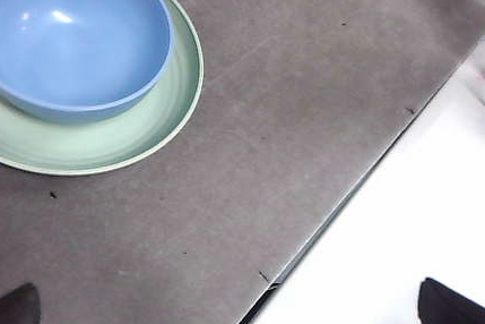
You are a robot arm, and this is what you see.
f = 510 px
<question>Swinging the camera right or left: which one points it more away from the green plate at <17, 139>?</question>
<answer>right</answer>
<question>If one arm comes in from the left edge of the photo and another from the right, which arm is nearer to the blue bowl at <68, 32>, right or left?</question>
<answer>left</answer>
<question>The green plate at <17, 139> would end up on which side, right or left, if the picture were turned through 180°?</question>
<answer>right</answer>
